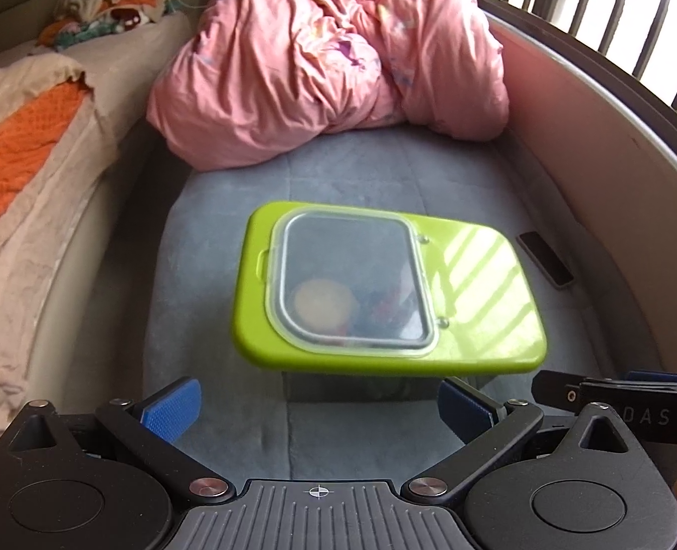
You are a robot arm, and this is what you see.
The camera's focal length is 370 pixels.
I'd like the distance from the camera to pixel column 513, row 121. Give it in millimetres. I'd estimate 904mm.
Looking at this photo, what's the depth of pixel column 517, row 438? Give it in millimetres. That's 77mm.
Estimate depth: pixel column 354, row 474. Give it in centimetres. Its depth is about 41.1cm.
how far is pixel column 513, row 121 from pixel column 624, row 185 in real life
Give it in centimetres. Estimated: 43.2cm.
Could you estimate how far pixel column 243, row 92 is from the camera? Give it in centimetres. That's 64.7cm.
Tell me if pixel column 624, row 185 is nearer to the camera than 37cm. no
